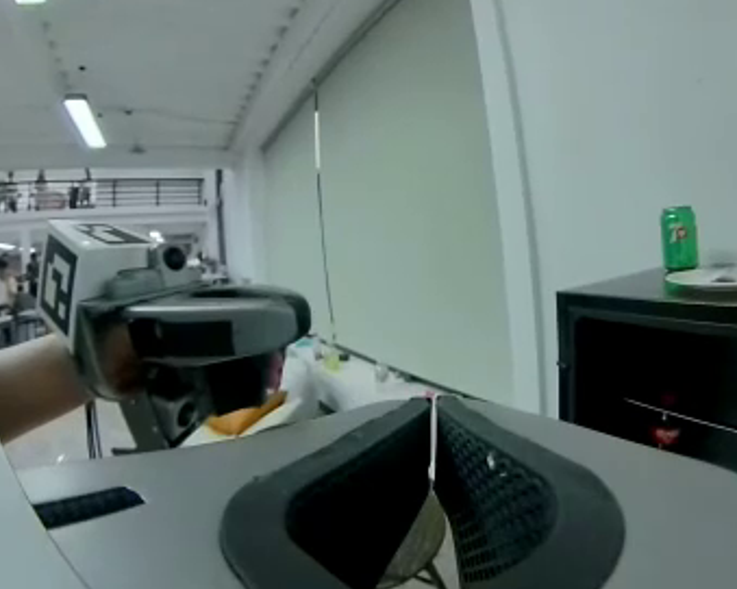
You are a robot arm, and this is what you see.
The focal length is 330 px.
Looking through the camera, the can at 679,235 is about 38.9 centimetres away.
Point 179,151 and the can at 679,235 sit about 480.6 centimetres from each other.
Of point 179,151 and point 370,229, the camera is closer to point 370,229.
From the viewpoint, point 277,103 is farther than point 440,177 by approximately 142.8 centimetres.
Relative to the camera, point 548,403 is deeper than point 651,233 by 30.1 centimetres.
